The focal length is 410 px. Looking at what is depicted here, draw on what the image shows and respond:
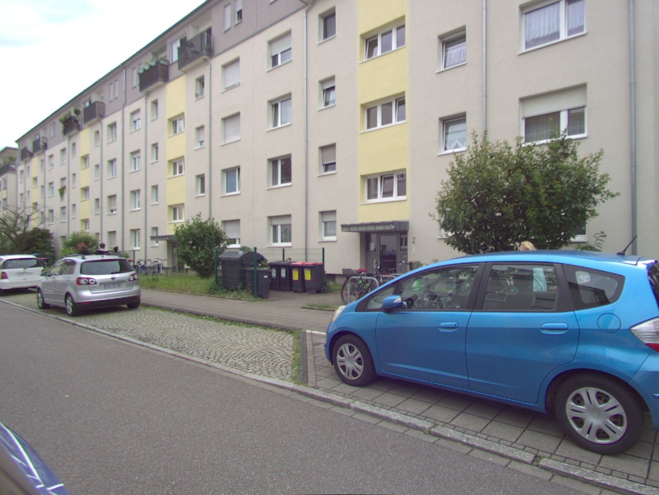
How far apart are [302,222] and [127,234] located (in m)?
18.4

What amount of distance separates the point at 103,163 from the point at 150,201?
8935 mm

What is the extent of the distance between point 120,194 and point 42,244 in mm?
14763

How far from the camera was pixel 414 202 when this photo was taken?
47.0 feet

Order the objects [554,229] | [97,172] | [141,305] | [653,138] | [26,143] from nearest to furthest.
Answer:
[554,229] < [653,138] < [141,305] < [97,172] < [26,143]

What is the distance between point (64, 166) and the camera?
40344 millimetres

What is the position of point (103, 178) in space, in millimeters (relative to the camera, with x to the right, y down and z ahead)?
(-18091, -5394, 33840)

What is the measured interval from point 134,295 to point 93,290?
108cm

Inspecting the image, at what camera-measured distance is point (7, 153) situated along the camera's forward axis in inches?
2260

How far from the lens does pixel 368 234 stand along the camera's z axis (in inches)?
634

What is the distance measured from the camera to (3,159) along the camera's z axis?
6059cm

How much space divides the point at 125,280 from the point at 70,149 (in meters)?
34.7

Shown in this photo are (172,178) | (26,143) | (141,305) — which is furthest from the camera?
(26,143)

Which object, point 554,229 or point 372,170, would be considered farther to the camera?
point 372,170

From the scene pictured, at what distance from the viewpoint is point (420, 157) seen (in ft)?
46.5

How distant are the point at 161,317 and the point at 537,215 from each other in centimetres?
918

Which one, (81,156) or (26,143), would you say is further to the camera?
(26,143)

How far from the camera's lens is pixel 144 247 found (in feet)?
93.6

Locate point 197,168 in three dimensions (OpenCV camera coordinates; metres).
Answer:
(-7.65, -4.42, 24.19)

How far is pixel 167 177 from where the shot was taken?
87.8 feet

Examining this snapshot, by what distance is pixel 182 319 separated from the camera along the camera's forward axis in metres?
10.3

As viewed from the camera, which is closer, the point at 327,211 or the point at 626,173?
the point at 626,173

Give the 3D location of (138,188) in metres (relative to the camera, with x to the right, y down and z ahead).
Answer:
(-13.34, -4.01, 29.43)
